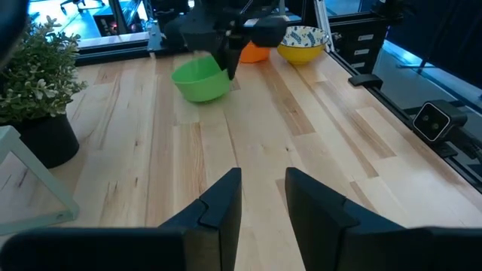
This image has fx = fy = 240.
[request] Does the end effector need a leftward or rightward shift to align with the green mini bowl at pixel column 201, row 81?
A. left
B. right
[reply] A. left
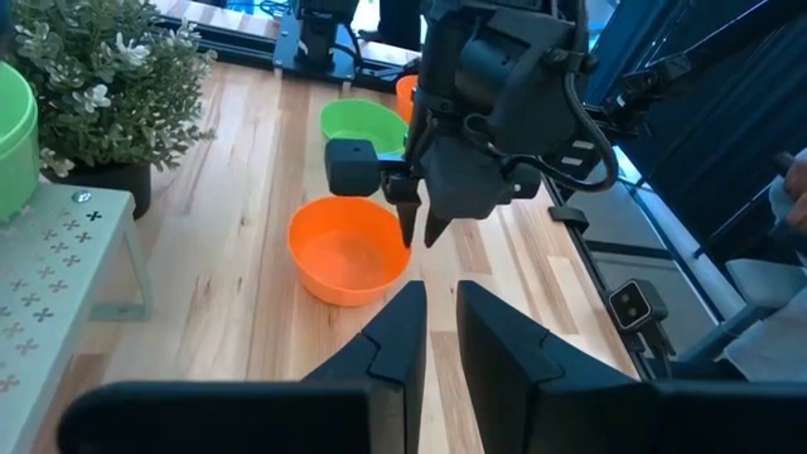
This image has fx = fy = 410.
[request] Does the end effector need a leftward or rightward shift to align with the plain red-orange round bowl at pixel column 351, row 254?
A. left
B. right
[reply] A. left
